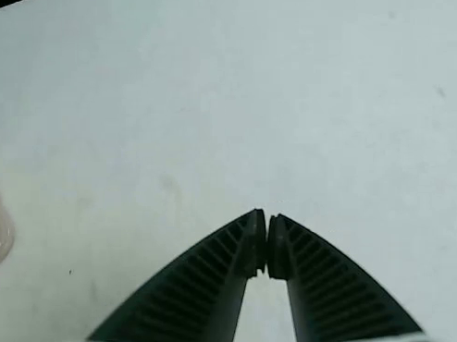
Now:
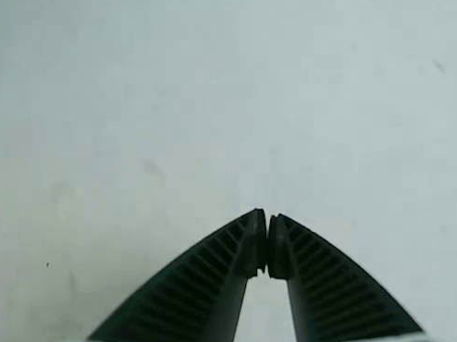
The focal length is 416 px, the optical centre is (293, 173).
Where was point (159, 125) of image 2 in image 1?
[176, 141]
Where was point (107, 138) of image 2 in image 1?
[127, 152]
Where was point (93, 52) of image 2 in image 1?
[115, 71]
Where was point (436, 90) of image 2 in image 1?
[436, 113]
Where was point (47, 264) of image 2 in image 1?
[70, 271]
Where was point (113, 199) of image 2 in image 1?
[132, 210]
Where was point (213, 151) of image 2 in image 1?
[226, 166]
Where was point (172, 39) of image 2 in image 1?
[189, 60]
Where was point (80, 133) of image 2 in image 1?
[101, 148]
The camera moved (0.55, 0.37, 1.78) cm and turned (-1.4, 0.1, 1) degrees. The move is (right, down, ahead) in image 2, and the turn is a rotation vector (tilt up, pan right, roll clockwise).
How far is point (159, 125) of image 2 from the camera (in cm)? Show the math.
Match in image 1: (176, 141)
Lens distortion: small
With the camera's turn undone = (176, 141) rotated by (1.4, -0.1, -1) degrees = (174, 133)
Parallax in x = 174 − 159 = 15 px
Pixels from centre = 174 − 293 = -119 px
Depth = (focal length × move right − pixels from centre × move ahead) ÷ parallax = (416 × 0.55 − (-119) × 1.78) ÷ 15 = (228.8 − (-211.82)) ÷ 15 = 440.62 ÷ 15 = 29.4 cm
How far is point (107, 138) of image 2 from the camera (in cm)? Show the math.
Match in image 1: (127, 152)
Lens distortion: small
With the camera's turn undone = (127, 152) rotated by (1.4, -0.1, -1) degrees = (125, 145)
Parallax in x = 125 − 107 = 18 px
Pixels from centre = 125 − 293 = -168 px
Depth = (focal length × move right − pixels from centre × move ahead) ÷ parallax = (416 × 0.55 − (-168) × 1.78) ÷ 18 = (228.8 − (-299.04)) ÷ 18 = 527.84 ÷ 18 = 29.3 cm
